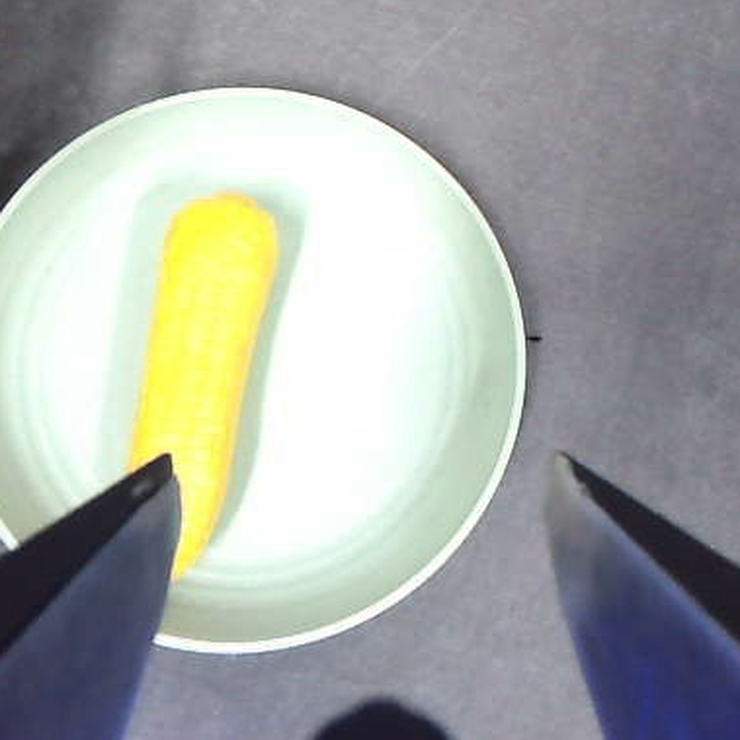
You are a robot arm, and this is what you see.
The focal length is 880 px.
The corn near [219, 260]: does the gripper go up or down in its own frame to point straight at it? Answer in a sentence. Move the gripper down.
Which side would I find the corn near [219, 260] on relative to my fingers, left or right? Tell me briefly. left
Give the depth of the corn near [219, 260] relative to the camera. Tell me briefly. Maybe 30 cm.
